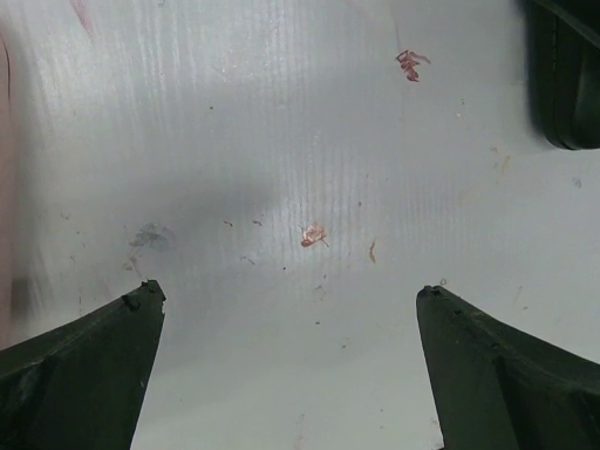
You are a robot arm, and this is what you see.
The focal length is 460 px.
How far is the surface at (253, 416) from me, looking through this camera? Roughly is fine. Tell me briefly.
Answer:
The surface at (253, 416) sits about 23cm away.
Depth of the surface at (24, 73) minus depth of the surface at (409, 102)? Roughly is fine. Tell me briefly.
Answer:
Around -6cm, I think.
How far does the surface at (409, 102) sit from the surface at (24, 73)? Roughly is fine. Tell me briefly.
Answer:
About 16cm.
